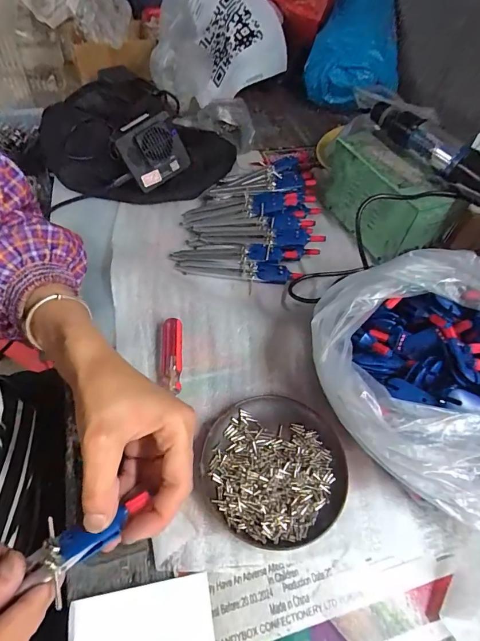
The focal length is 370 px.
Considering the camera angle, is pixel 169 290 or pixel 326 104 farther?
pixel 326 104

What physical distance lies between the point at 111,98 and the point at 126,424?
53.7 cm

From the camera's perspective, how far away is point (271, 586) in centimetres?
27.0

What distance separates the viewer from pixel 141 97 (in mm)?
559

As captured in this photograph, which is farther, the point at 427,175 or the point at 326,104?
the point at 326,104

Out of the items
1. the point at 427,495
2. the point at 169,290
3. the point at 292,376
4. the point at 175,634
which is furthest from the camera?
the point at 169,290

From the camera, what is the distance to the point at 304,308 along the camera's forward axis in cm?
42.6

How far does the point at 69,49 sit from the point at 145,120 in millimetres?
417

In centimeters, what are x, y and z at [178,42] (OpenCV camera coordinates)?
(-11.7, -52.5, 70.7)

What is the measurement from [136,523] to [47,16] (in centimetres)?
116.9

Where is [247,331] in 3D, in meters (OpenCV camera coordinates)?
(0.008, 0.012, 0.390)

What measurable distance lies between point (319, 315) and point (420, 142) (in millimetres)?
271

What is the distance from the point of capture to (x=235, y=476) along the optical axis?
0.989ft

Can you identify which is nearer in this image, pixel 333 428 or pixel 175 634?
pixel 175 634

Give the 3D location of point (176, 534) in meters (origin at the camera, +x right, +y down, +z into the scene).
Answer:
(-0.047, 0.158, 0.275)

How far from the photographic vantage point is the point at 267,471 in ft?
1.00

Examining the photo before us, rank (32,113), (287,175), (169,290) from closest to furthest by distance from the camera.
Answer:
(169,290)
(287,175)
(32,113)

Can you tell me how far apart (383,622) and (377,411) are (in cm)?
14.6

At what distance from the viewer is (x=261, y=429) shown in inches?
13.06

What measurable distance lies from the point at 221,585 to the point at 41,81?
1304mm

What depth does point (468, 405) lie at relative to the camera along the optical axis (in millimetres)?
266

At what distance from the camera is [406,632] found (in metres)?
0.26

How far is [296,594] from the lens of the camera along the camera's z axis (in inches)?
10.57
